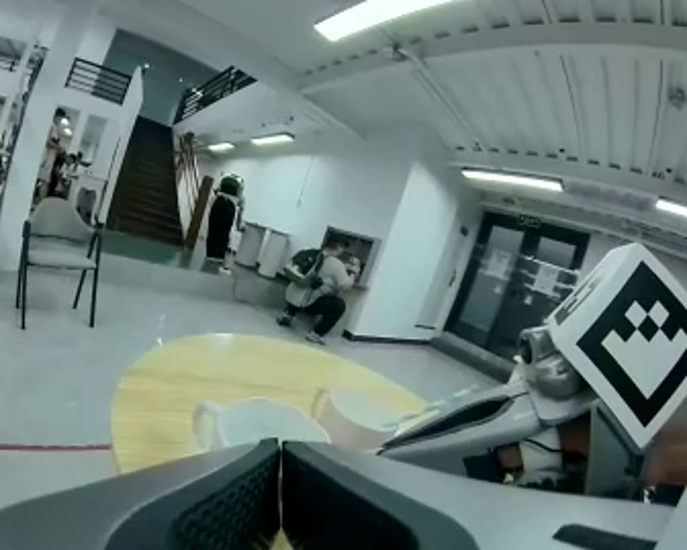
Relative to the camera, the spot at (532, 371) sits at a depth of 7.0 in.
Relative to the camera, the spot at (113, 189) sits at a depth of 148.8 in.
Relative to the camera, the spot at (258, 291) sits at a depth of 154.0 in.
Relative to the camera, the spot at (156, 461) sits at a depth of 9.2 in.
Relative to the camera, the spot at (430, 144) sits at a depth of 160.3 in.
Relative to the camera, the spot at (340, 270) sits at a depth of 128.6 in.
